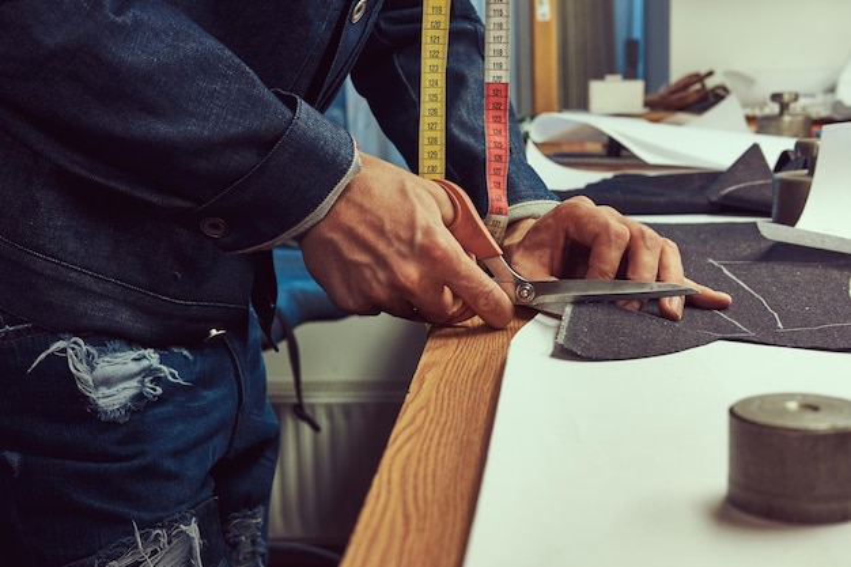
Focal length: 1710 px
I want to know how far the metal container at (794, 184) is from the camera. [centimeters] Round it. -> 144
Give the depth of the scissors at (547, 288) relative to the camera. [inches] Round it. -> 49
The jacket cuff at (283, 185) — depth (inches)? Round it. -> 47
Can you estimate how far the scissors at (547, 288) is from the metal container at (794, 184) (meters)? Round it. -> 0.32
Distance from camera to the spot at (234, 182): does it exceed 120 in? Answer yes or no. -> no
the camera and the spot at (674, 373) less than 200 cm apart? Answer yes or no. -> yes
